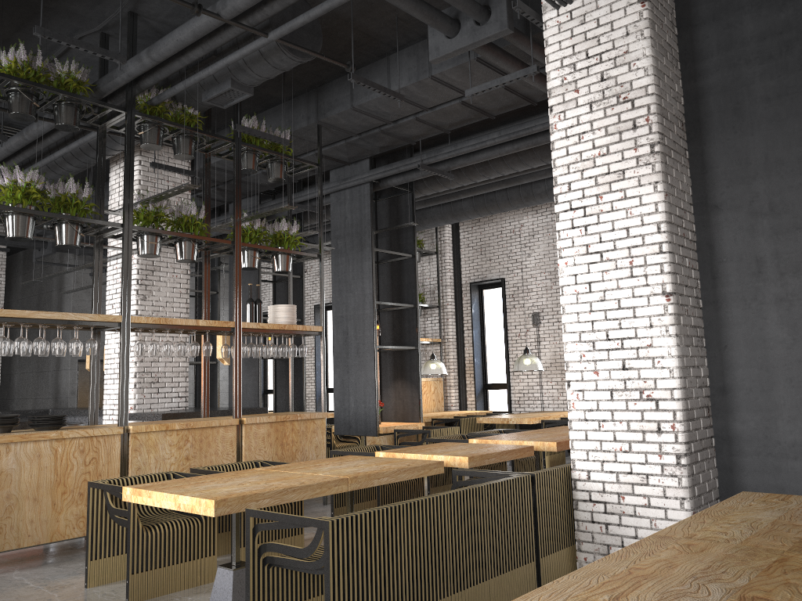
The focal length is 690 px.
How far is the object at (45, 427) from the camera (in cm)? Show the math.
Edges: (29, 424), (65, 426)
Real span ≈ 30.7 cm
Apparent span = √((65 - 29)² + (426 - 424)²) = 36 px
Distance from the camera = focal length · real span / apparent span = 690 · 30.7 / 36 = 588.4 cm
